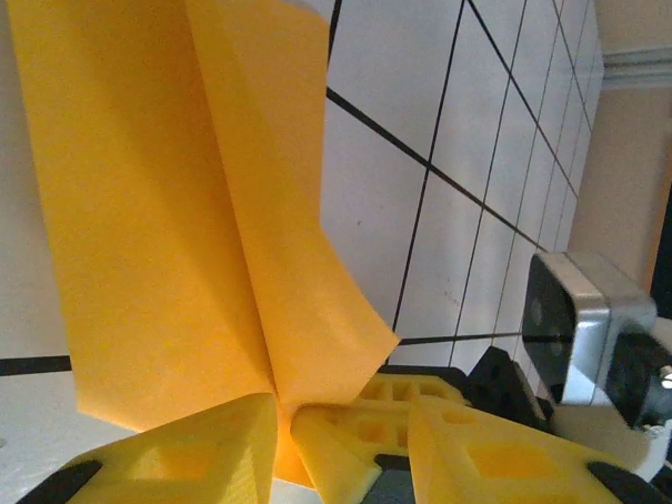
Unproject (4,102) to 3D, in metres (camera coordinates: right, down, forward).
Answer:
(-0.068, -0.031, 0.089)

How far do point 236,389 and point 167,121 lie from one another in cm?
8.9

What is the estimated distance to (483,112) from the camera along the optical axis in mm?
297

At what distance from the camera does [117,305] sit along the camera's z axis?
0.11 metres

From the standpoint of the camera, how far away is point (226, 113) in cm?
12.2

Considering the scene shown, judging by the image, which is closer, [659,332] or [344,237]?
[659,332]

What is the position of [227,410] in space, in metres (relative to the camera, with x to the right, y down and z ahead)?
(-0.020, 0.030, 0.082)

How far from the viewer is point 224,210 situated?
0.14 metres

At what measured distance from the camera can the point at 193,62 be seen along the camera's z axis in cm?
12.0

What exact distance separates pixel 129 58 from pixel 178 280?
59mm

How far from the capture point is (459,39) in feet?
0.82

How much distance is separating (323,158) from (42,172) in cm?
9.9

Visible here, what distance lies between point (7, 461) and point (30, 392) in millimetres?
16

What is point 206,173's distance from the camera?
12.9cm

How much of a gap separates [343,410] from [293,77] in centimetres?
12.0

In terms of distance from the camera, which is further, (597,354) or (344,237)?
(344,237)

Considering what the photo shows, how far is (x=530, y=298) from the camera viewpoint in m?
0.17

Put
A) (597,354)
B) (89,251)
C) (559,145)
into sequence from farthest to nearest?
1. (559,145)
2. (597,354)
3. (89,251)

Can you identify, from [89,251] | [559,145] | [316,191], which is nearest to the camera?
[89,251]

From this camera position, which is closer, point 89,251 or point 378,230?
point 89,251

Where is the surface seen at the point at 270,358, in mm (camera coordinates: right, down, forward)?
(-23, 38, 155)

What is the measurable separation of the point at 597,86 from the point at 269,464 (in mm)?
712

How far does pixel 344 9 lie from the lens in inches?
6.61
